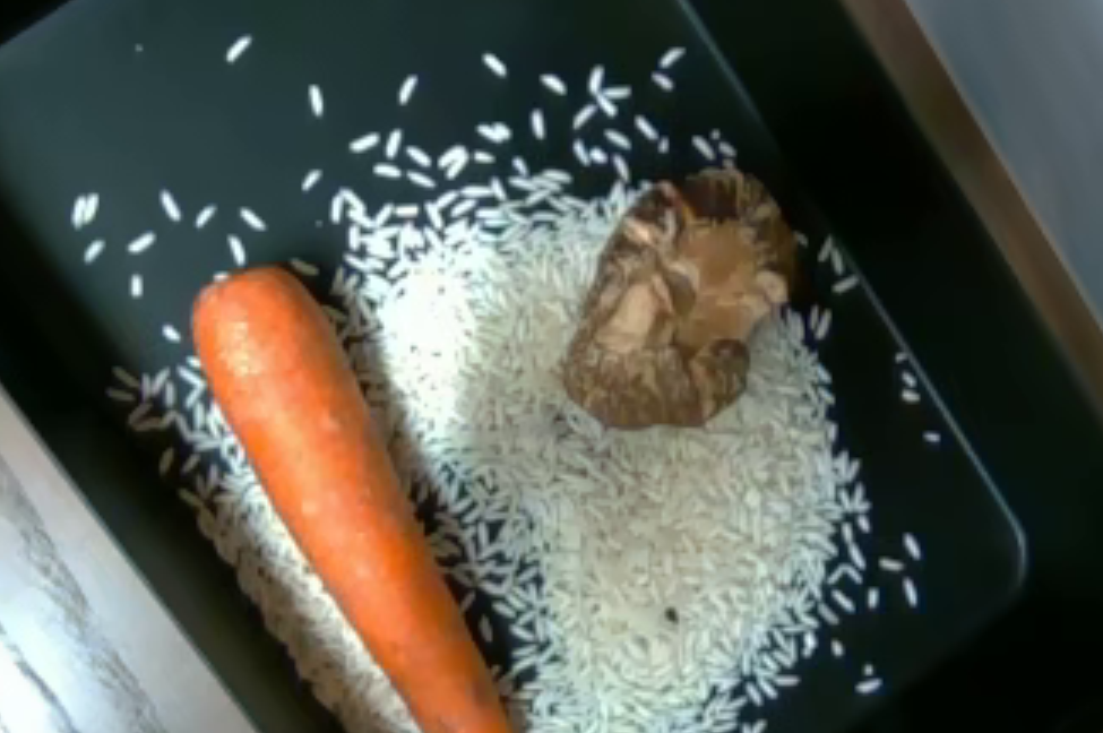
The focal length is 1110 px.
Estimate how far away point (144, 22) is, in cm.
24.7
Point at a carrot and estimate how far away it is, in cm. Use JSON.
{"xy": [273, 354], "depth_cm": 22.5}
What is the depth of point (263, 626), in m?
0.256
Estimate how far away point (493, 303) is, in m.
0.258
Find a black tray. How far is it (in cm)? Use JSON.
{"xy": [15, 83], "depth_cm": 24.5}
